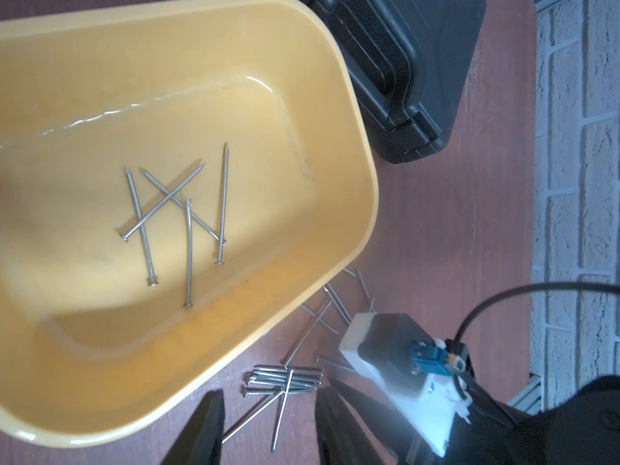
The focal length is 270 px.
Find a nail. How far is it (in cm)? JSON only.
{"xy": [200, 168], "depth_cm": 19.8}
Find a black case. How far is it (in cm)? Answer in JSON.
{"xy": [407, 42], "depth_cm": 22.0}
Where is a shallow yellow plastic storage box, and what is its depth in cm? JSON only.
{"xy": [38, 103], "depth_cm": 13.9}
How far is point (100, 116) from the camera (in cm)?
16.8
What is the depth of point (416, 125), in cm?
23.8
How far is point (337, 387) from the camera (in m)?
0.268
